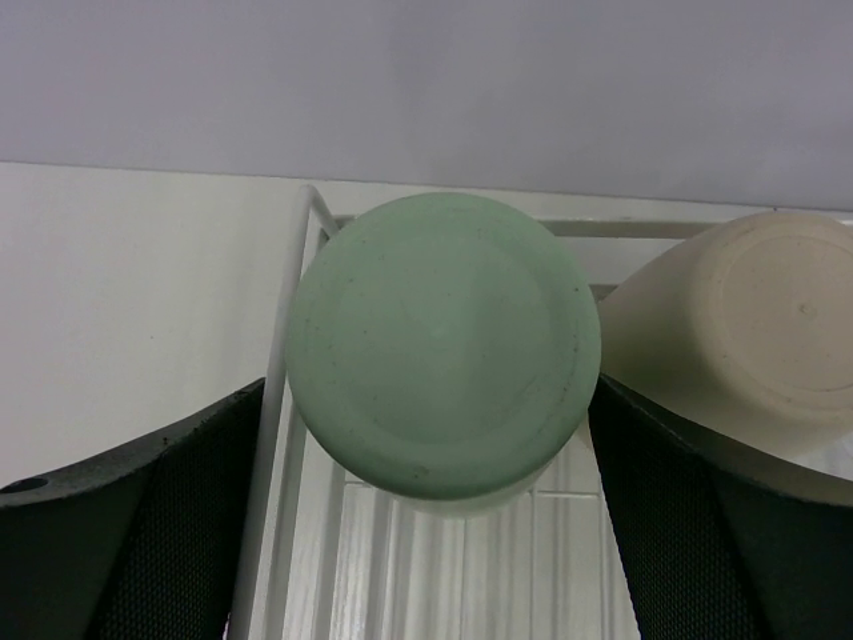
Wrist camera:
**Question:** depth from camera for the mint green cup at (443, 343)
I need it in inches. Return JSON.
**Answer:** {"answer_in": 3.8}

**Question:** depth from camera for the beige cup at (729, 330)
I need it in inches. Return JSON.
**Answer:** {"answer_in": 4.7}

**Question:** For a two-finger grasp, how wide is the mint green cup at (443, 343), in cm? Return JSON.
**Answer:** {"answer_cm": 5.9}

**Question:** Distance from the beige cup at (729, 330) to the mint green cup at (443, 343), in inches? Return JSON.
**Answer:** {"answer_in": 2.8}

